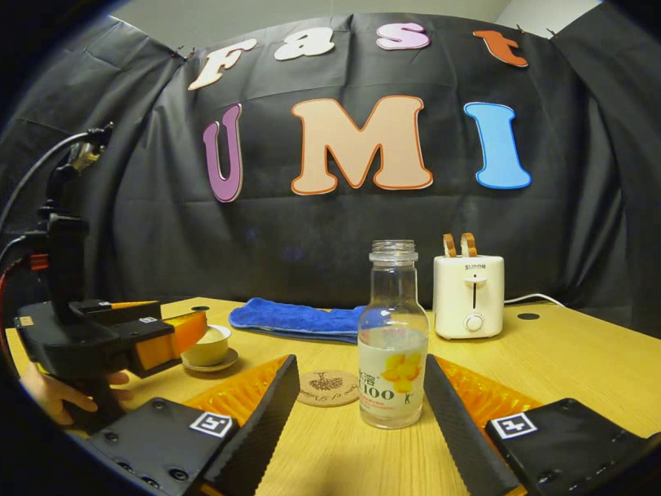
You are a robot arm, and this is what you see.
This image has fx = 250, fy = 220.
the surface at column 418, row 88 depth value (centimetres):
51
the surface at column 528, row 204 vs the round coaster at column 329, row 388 nearer:
round coaster at column 329, row 388
estimated depth of the surface at column 222, row 397 (centimetres):
8
the surface at column 214, row 270 depth (from camera) (centimetres):
74
extra camera distance the surface at column 172, row 237 compared to the surface at column 299, row 321 (centimetres):
24
